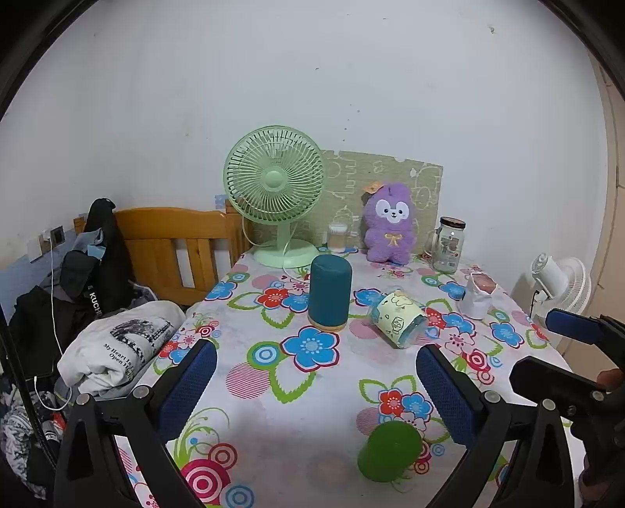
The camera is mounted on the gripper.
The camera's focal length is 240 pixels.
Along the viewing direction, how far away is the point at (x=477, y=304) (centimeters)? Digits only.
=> 37.1
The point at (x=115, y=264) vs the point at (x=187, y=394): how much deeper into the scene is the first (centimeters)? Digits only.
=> 55.2
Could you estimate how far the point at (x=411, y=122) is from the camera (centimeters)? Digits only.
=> 54.1
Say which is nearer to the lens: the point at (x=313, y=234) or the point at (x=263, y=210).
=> point at (x=263, y=210)
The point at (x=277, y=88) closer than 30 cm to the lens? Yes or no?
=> no
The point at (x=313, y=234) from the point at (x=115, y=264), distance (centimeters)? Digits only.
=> 71.0
